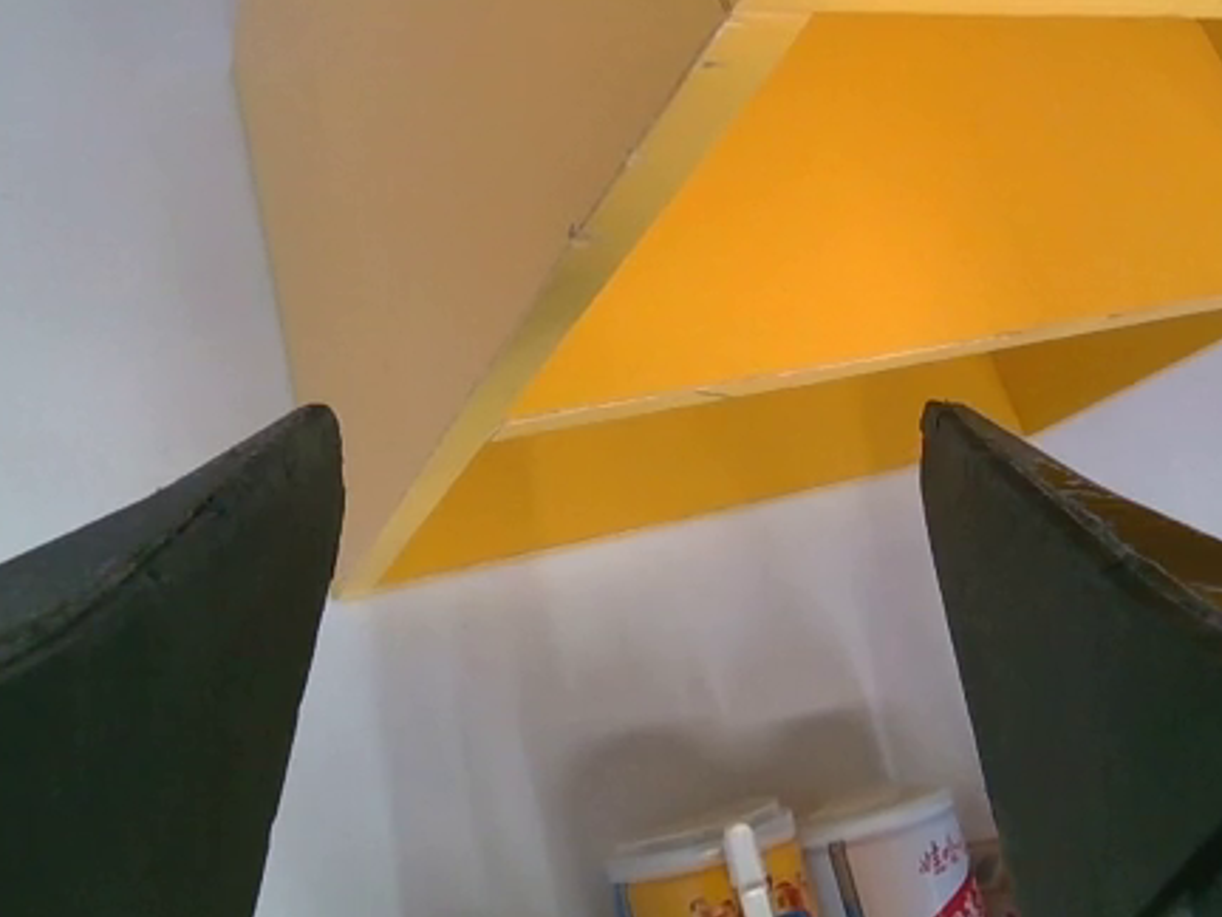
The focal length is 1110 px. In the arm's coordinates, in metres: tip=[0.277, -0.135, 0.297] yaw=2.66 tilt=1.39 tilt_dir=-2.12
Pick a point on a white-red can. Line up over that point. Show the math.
White-red can: at (898, 890)
Where the gripper would land: (340, 722)
Gap right in the image ~ 0.182 m
Gap up in the image ~ -0.053 m
Image right, in the arm's axes = (cos(yaw), sin(yaw)) = (cos(2.66), sin(2.66)) = (-0.886, 0.463)
Image up, in the arm's axes = (-sin(yaw), cos(yaw)) = (-0.463, -0.886)
Move = gap right * image right + gap up * image up = 0.182 * (-0.886, 0.463) + (-0.053) * (-0.463, -0.886) = (-0.137, 0.131) m
New position = tip + move = (0.277, -0.135) + (-0.137, 0.131) = (0.140, -0.004) m
Length of the move = sqrt((-0.137)**2 + 0.131**2) = 0.190 m
Lined up already (within 0.02 m)? 0.190 >= 0.02, so no
